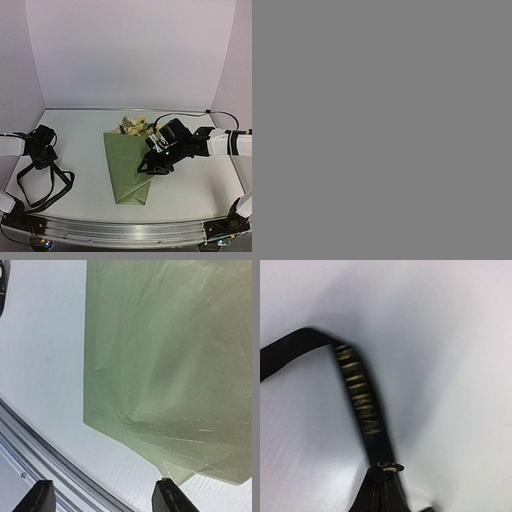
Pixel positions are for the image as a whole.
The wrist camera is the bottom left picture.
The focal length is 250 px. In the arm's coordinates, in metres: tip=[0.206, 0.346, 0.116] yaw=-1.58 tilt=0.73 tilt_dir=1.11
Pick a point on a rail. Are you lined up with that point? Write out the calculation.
Rail: pixel (20, 442)
Going straight down, the gripper lands at: (201, 408)
Error right in the picture ≈ -0.246 m
Error up in the picture ≈ -0.103 m
Picture right, in the arm's axes = (cos(yaw), sin(yaw)) = (cos(-1.58), sin(-1.58)) = (-0.009, -1.000)
Picture up, in the arm's axes = (-sin(yaw), cos(yaw)) = (1.000, -0.009)
Move = error right · picture right + error up · picture up = -0.246 · (-0.009, -1.000) + (-0.103) · (1.000, -0.009) = (-0.101, 0.247) m
New position = tip + move = (0.206, 0.346) + (-0.101, 0.247) = (0.105, 0.593) m
Distance to move = √((-0.101)² + 0.247²) = 0.267 m
Lined up (within 0.02 m)? 0.267 ≥ 0.02, so no
